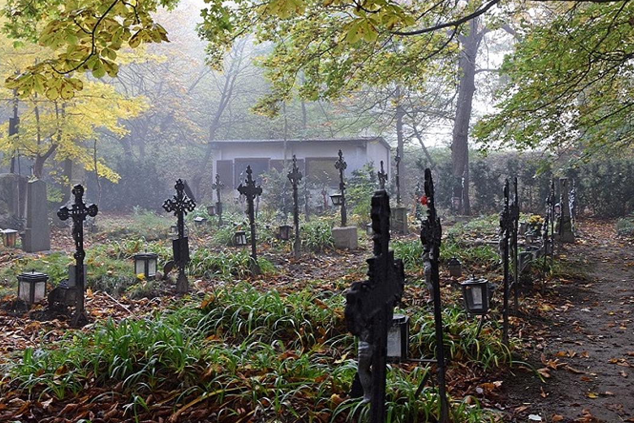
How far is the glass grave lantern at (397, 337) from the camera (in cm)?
351.6
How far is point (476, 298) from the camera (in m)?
4.93
